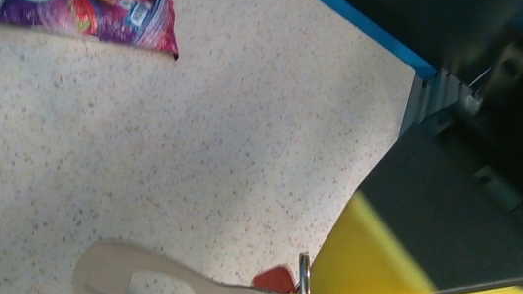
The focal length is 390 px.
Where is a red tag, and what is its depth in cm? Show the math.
Location: (275, 280)
Edge pixels: (252, 286), (291, 278)
Size in pixels = √((291 - 252)² + (286 - 278)²) = 40 px
Actual size ≈ 3.4 cm
Distance = focal length · actual size / size in pixels = 390 · 3.4 / 40 = 33.1 cm
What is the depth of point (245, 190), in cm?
36.0
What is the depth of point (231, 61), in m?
0.44
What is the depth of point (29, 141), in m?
0.29
